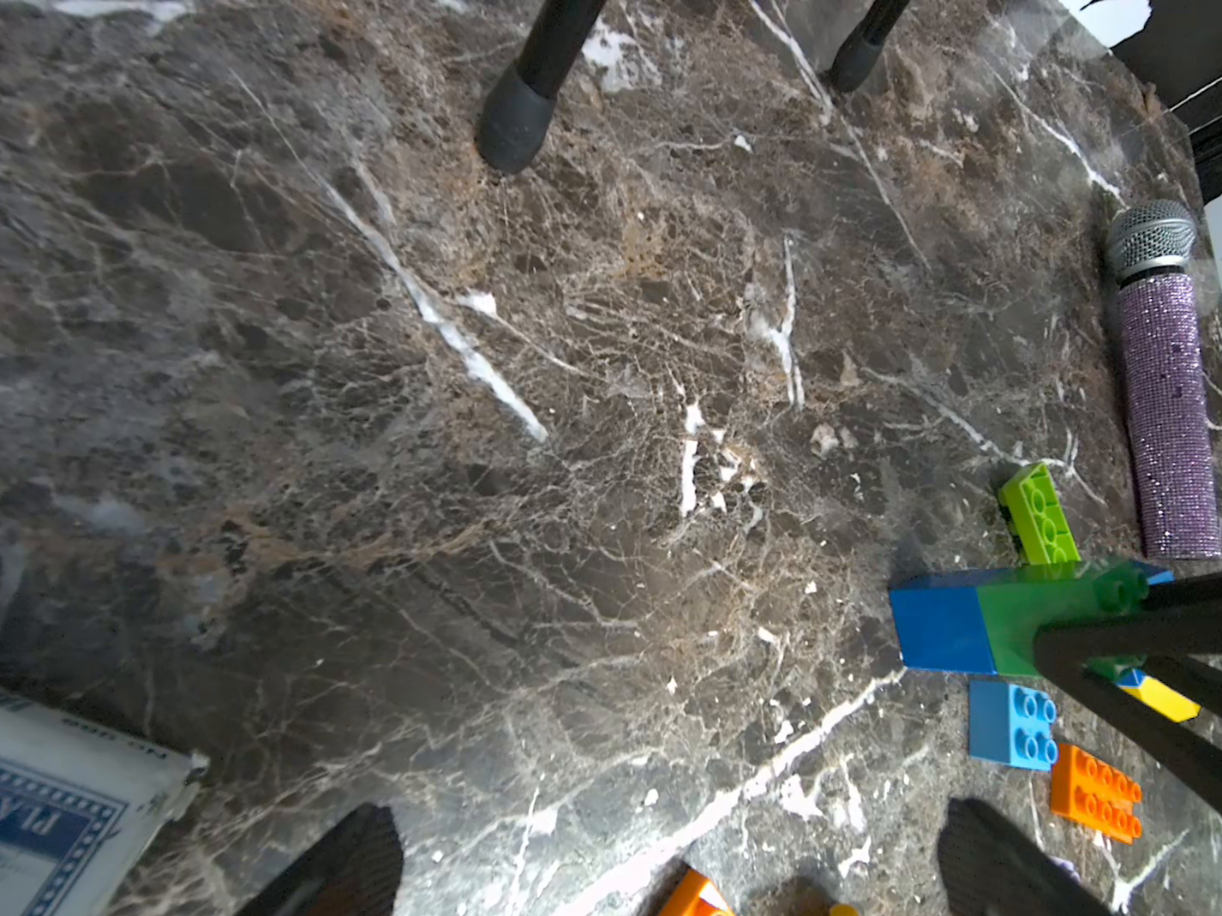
<question>longest dimension the microphone</question>
<answer>9 inches</answer>
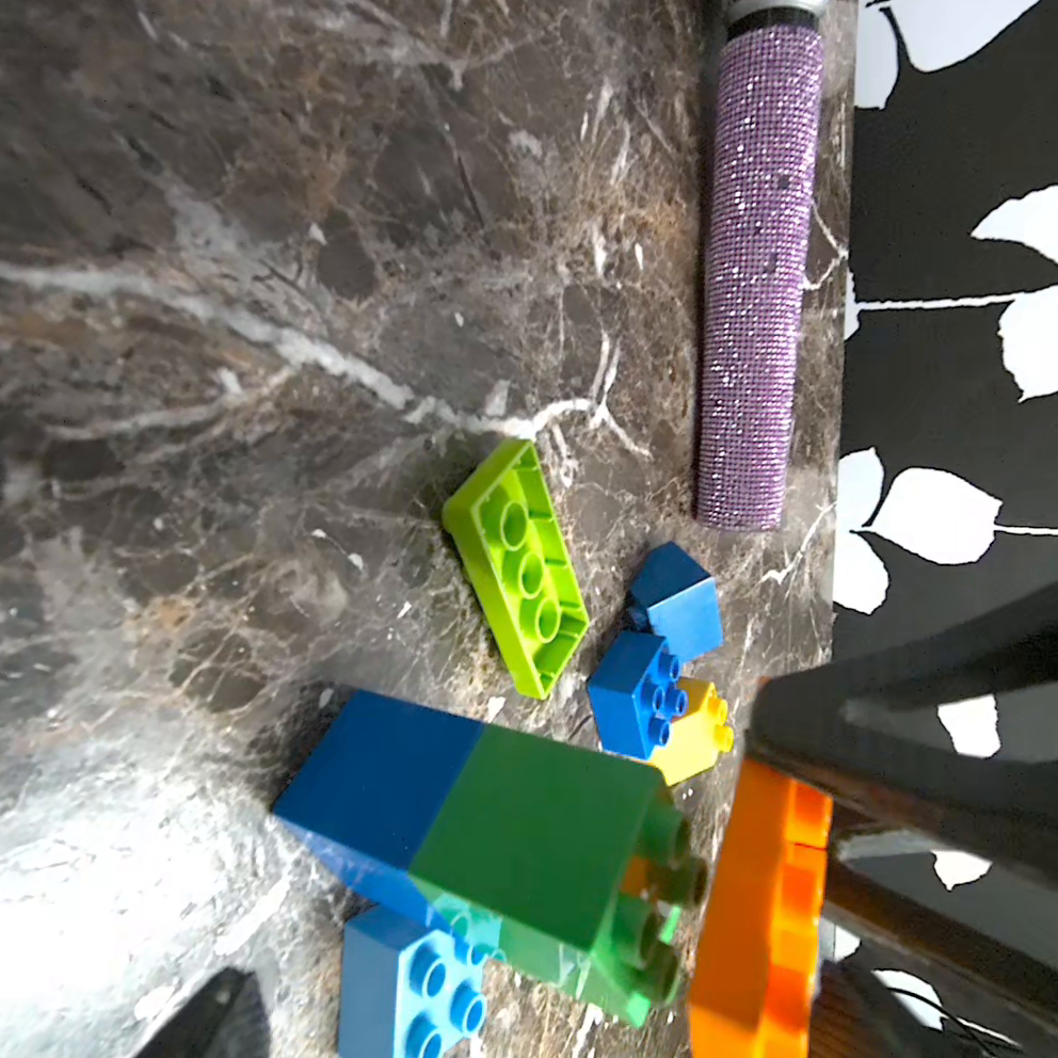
<question>longest dimension the green block located at (x=499, y=519)</question>
<answer>3 inches</answer>
